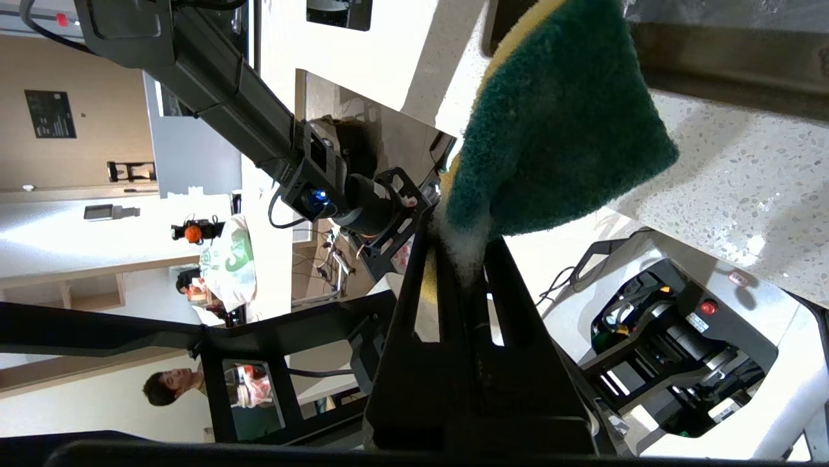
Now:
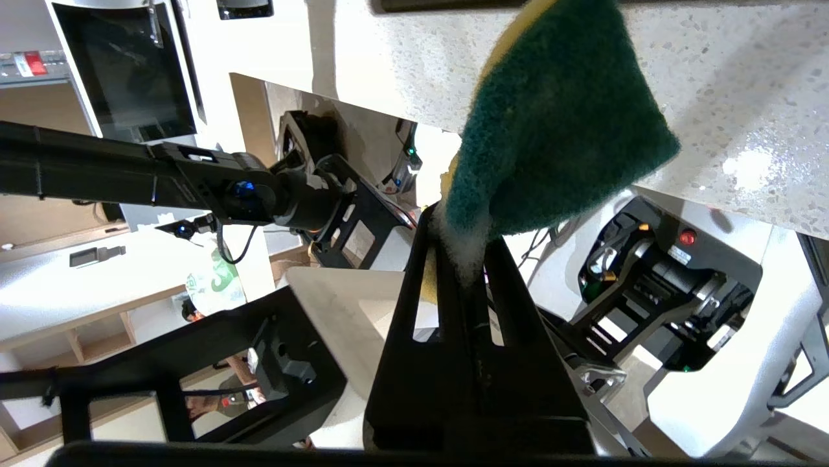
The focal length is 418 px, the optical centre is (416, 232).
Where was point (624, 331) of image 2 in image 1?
[629, 387]
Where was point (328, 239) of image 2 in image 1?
[379, 246]
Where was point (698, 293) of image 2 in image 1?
[708, 362]
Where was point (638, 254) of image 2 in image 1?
[655, 314]
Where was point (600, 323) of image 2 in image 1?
[609, 373]
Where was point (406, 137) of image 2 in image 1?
[439, 157]
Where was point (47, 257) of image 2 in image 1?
[63, 205]
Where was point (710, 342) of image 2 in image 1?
[711, 412]
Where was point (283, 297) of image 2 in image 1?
[385, 299]
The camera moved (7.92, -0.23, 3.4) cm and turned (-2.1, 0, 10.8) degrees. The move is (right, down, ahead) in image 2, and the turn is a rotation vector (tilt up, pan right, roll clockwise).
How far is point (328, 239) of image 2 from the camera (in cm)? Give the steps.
Same point in image 1: (379, 246)
Lens distortion: small
Corrected for the turn = (379, 246) rotated by (2.1, 0, -10.8) degrees = (381, 237)
Shift in x = 381 − 328 = 53 px
Pixels from centre = 381 − 416 = -35 px
Depth = (focal length × move right − pixels from centre × move ahead) / shift = (418 × 7.92 − (-35) × 3.4) / 53 = (3310.56 − (-119)) / 53 = 3429.56 / 53 = 64.7 cm
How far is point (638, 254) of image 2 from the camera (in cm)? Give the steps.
Same point in image 1: (655, 314)
Lens distortion: small
Corrected for the turn = (655, 314) rotated by (2.1, 0, -10.8) degrees = (664, 252)
Shift in x = 664 − 638 = 26 px
Pixels from centre = 664 − 416 = 248 px
Depth = (focal length × move right − pixels from centre × move ahead) / shift = (418 × 7.92 − 248 × 3.4) / 26 = (3310.56 − 843.2) / 26 = 2467.36 / 26 = 94.9 cm
